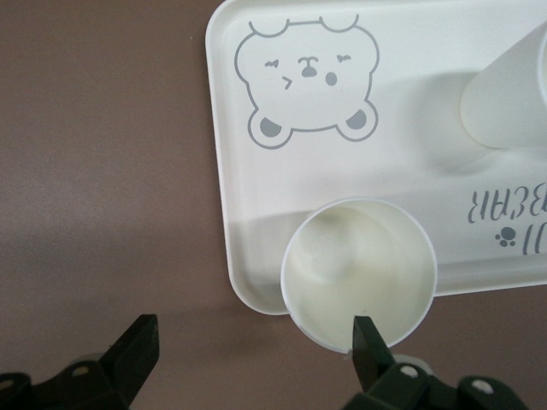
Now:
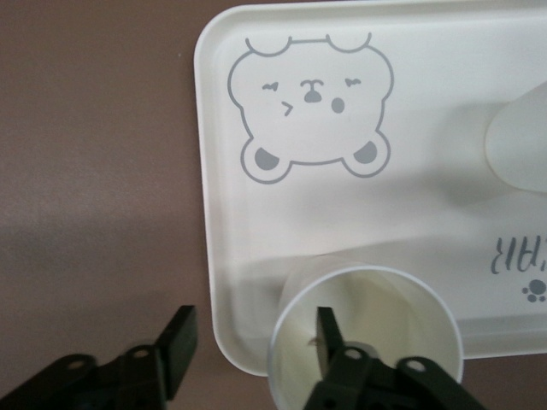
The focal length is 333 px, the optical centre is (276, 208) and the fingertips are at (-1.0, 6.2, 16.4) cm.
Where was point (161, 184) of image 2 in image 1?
[179, 152]
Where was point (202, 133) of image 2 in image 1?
[215, 106]
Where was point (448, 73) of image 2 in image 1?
[426, 48]
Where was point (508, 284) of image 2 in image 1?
[483, 232]
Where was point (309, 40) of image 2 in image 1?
[305, 22]
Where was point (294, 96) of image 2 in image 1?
[293, 72]
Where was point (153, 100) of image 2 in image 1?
[169, 78]
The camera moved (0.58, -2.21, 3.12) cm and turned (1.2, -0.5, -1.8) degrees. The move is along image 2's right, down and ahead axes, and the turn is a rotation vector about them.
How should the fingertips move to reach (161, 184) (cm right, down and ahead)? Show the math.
In image 1: (179, 152)
Lens distortion: small
With the camera's turn undone = (179, 152) rotated by (-1.2, 0.5, 1.8) degrees = (184, 156)
Parallax in y = 156 − 184 = -28 px
Pixels from centre = 156 − 208 = -52 px
Depth = (focal length × move down − pixels from centre × move ahead) / parallax = (333 × (-2.21) − (-52) × 3.12) / (-28) = (-735.93 − (-162.24)) / (-28) = -573.69 / (-28) = 20.5 cm
Right of the camera = (x − centre x) × depth / focal length = (161 − 276) × 20.5 / 333 = -7.1 cm
Down from the camera = (y − centre y) × depth / focal length = (184 − 208) × 20.5 / 333 = -1.5 cm
From the fingertips = (right, down, depth) − fingertips = (-7.1, -1.5, 20.5) − (-1.0, 6.2, 16.4) = (-6.1, -7.7, 4.1) cm
If I closed now, would that point be between the fingertips? no
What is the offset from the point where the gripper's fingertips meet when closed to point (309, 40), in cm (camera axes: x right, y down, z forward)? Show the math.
In image 1: (305, 22)
Lens distortion: small
With the camera's turn undone = (305, 22) rotated by (-1.2, 0.5, 1.8) degrees = (313, 32)
Parallax in y = 32 − 40 = -8 px, too small to triangulate
Depth by eye ≈ 20.5 cm
Right of the camera ≈ 2.1 cm
Down from the camera ≈ -10.5 cm
From the fingertips = (right, down, depth) − fingertips = (2.1, -10.5, 20.5) − (-1.0, 6.2, 16.4) = (3.1, -16.7, 4.1) cm
If I closed now, would that point be between the fingertips? no
